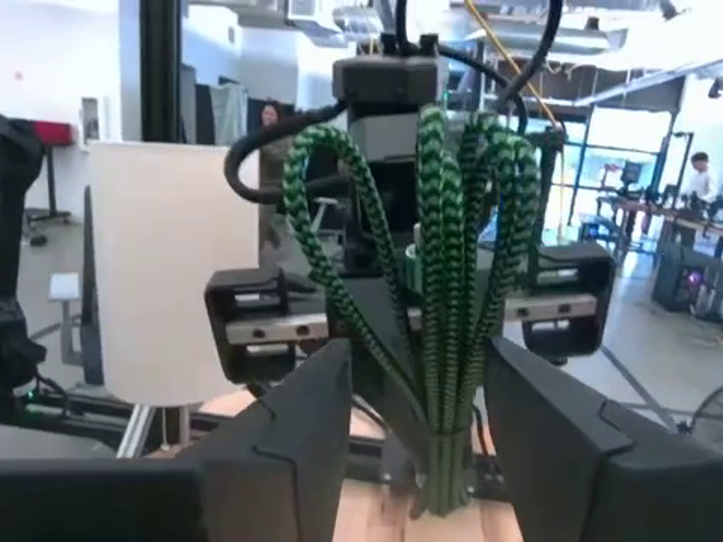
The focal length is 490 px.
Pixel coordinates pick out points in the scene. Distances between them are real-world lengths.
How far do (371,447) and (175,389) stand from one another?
326 millimetres

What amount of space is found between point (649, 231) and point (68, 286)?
17.362ft

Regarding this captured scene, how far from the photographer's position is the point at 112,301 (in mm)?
454

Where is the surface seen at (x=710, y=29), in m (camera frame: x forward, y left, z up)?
(4.463, -3.263, 2.259)

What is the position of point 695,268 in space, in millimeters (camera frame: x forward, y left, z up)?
(4432, -3102, 20)

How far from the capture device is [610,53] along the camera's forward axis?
16.542ft

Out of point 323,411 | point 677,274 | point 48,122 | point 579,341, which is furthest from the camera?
point 48,122

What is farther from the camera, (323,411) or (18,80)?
(18,80)

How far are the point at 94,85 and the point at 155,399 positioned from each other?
554.3 centimetres

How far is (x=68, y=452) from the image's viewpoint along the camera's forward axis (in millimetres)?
691

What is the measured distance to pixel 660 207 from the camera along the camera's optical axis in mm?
4917

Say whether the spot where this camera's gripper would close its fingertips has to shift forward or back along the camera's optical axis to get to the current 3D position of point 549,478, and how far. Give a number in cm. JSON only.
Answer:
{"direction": "back", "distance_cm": 3.3}

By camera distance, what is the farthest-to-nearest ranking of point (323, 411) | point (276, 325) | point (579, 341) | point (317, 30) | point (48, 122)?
point (317, 30) > point (48, 122) > point (579, 341) > point (276, 325) > point (323, 411)

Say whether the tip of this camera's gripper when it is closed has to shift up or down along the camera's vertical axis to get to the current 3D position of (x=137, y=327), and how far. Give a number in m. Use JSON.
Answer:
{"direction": "down", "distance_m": 0.033}

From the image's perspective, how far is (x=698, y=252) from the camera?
14.550 feet

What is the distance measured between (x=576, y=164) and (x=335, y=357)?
5788 mm

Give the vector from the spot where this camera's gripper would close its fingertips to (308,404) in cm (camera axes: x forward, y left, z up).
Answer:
(-3.6, 2.1, 0.0)

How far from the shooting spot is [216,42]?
5246 millimetres

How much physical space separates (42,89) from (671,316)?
6400 mm

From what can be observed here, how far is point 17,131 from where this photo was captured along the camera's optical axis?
684mm

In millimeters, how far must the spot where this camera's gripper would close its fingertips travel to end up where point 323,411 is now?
41

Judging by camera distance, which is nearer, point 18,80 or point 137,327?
point 137,327

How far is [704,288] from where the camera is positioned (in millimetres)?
4403

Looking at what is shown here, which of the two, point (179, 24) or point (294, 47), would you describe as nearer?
point (179, 24)

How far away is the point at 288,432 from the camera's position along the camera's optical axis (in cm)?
6.4

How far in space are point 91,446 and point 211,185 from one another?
483mm

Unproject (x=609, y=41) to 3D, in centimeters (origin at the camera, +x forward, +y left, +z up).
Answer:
(500.6, -258.3, 238.9)
